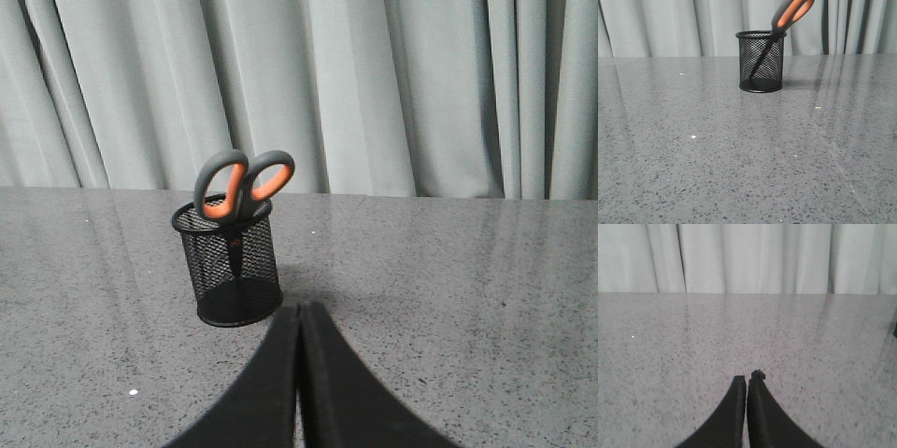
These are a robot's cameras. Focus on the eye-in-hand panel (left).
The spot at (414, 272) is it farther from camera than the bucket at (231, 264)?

Yep.

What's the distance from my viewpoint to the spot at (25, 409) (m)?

Roughly 0.34 m.

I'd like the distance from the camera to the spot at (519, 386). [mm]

Roughly 305 mm.

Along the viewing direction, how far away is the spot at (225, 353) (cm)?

Roughly 37 cm.

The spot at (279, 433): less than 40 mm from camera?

Nope.

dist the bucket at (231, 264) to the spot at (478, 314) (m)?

Roughly 0.21 m.

